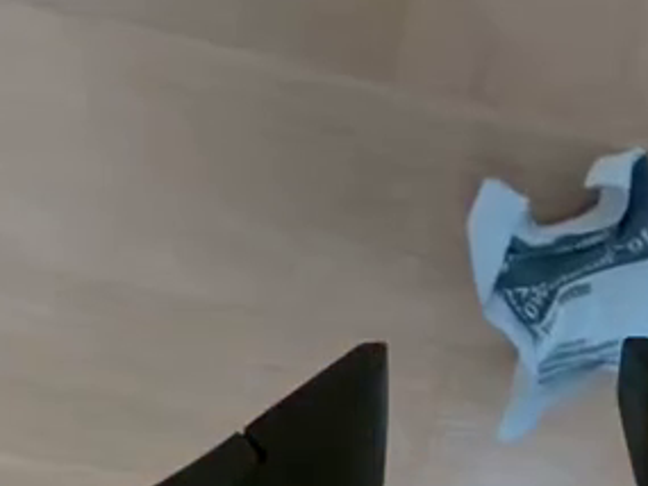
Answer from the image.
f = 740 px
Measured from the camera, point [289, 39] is 11 centimetres away.
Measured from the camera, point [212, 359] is 14 centimetres away.
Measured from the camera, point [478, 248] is 12 centimetres away.
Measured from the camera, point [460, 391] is 14 centimetres away.
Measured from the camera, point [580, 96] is 11 centimetres away.
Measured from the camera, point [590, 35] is 10 centimetres away.
